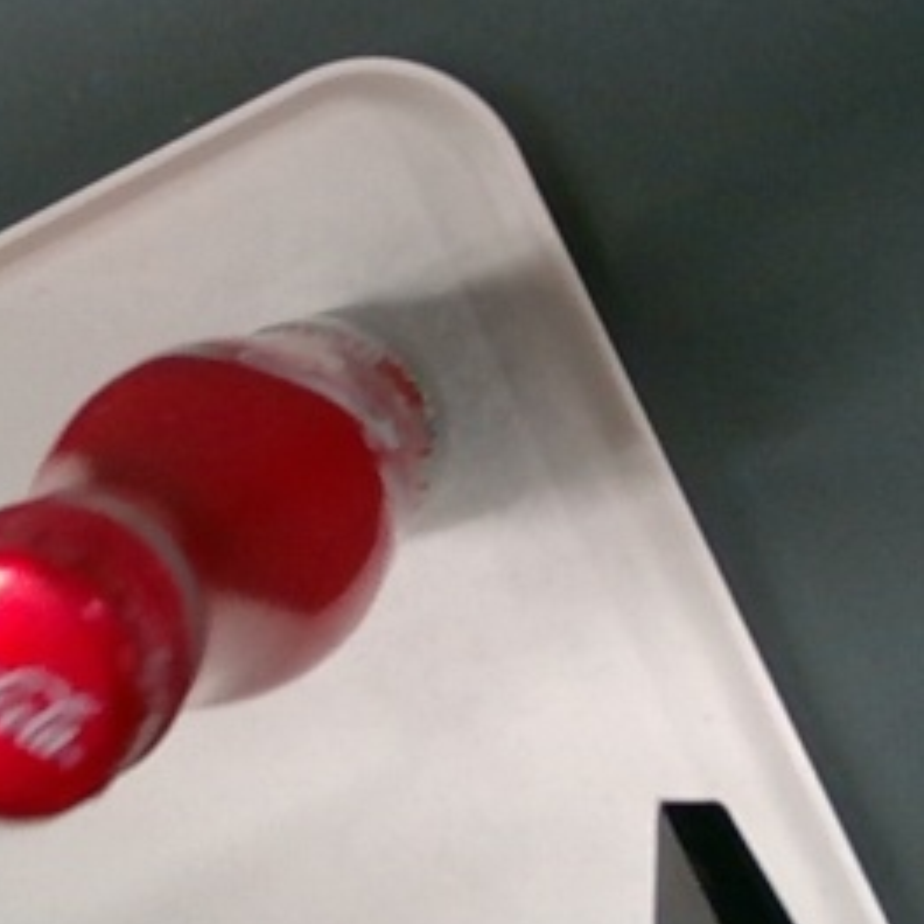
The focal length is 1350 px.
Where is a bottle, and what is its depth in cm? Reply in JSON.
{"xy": [208, 607], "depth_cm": 15.0}
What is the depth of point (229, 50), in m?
0.29
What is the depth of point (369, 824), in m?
0.30
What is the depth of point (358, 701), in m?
0.30
